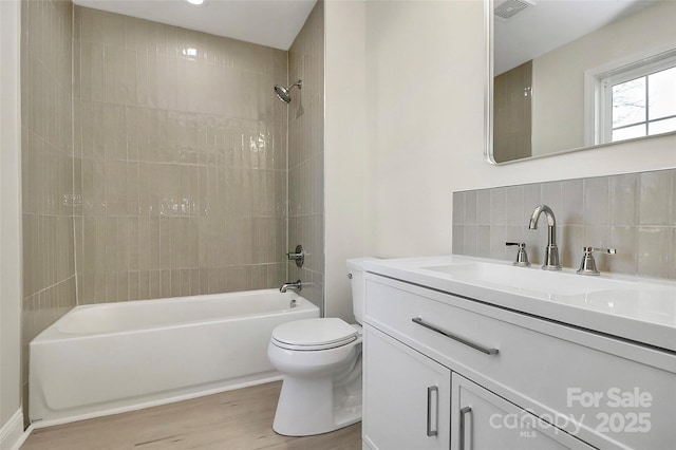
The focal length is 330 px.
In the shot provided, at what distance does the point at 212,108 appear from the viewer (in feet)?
8.80

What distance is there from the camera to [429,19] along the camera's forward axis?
1.70 m

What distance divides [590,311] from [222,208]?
2585 millimetres

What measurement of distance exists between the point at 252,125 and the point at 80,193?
135 centimetres

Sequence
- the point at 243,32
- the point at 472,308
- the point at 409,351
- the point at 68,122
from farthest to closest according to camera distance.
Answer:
1. the point at 243,32
2. the point at 68,122
3. the point at 409,351
4. the point at 472,308

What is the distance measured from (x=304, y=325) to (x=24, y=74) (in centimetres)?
186

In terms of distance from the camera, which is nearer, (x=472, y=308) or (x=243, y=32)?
(x=472, y=308)

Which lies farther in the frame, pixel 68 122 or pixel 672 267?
pixel 68 122

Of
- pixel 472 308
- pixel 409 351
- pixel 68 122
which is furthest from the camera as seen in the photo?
pixel 68 122

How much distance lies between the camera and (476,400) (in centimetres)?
80

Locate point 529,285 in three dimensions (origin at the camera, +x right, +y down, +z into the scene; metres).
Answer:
(0.62, 0.20, 1.08)

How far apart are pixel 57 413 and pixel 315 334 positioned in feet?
4.56

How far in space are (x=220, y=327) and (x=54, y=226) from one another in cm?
115

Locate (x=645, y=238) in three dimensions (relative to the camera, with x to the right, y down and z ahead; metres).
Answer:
(0.84, 0.04, 0.90)

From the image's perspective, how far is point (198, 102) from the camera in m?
2.63

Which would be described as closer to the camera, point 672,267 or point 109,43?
point 672,267

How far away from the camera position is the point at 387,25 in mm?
2066

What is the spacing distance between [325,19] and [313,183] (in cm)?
109

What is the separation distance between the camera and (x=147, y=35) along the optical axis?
2.48m

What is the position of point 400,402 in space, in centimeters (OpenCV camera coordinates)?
(20, 57, 106)

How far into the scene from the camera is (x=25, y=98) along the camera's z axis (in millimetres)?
1606

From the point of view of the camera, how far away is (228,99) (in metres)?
2.73

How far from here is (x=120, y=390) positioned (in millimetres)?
1796
